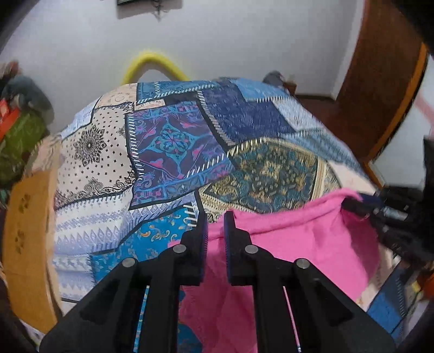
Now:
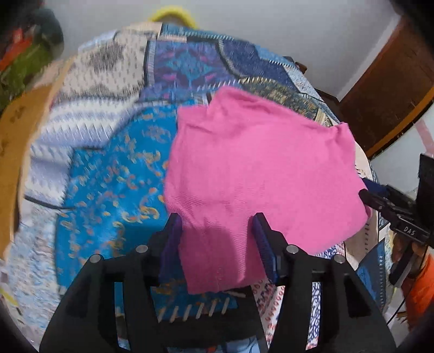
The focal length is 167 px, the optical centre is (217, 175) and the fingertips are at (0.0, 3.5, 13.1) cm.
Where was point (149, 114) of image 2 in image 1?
[147, 232]
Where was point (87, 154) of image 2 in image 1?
[104, 258]
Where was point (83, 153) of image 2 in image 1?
[100, 258]
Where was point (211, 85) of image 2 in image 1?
[200, 167]
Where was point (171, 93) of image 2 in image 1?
[161, 189]
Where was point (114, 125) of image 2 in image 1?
[119, 226]
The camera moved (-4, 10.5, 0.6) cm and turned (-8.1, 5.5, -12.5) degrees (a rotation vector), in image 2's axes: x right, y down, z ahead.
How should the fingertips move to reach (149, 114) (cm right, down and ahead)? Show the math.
In image 1: (147, 232)
Lens distortion: too large to triangulate
Estimated depth: about 19.8 cm
Right of the camera: about -9.0 cm
Down from the camera: about -8.0 cm
From the fingertips = (right, down, depth) - fingertips = (-9.0, -8.0, 19.8) - (0.0, 3.5, 13.1) = (-9.0, -11.5, 6.7) cm
Between the fingers? no
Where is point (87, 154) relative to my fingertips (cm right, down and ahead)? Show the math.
In image 1: (104, 258)
Lens distortion: too large to triangulate
Estimated depth: about 21.6 cm
Right of the camera: about -21.8 cm
Down from the camera: about -3.4 cm
From the fingertips = (right, down, depth) - fingertips = (-21.8, -3.4, 21.6) - (0.0, 3.5, 13.1) = (-21.8, -6.9, 8.5) cm
Between the fingers? no
